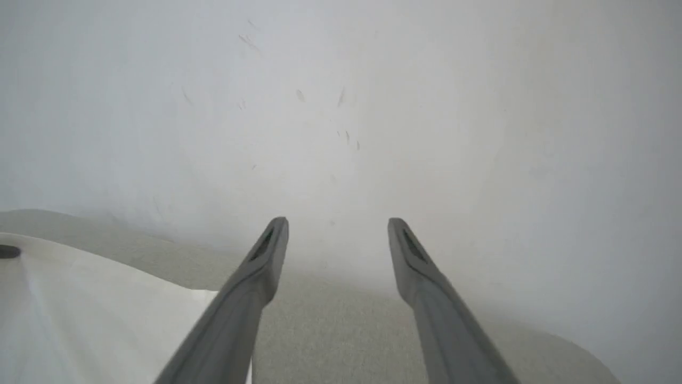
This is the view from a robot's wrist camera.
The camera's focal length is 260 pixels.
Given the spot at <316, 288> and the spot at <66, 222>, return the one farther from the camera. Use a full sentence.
Of the spot at <316, 288> and the spot at <66, 222>, the more distant from the viewpoint is the spot at <66, 222>.
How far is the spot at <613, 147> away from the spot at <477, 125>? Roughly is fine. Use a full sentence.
A string stretched from the spot at <613, 147> to the spot at <477, 125> would measure 0.18 m.
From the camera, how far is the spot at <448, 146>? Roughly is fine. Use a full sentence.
The distance from the camera to the spot at <448, 146> is 0.38 m.
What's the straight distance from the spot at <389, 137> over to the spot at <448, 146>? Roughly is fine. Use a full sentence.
A straight line from the spot at <389, 137> to the spot at <448, 146> would be 0.09 m long.
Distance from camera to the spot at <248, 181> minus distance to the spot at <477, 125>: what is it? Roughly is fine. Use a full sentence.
In this image, the spot at <248, 181> is behind the spot at <477, 125> by roughly 0.13 m.
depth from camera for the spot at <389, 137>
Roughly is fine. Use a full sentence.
The spot at <389, 137> lies at roughly 0.40 m from the camera.
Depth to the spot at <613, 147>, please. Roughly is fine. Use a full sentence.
From where the picture was taken, the spot at <613, 147> is about 0.33 m away.
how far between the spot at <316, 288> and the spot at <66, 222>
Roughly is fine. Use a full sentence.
Measured in 3D, the distance from the spot at <316, 288> to the spot at <66, 222> is 0.49 m.
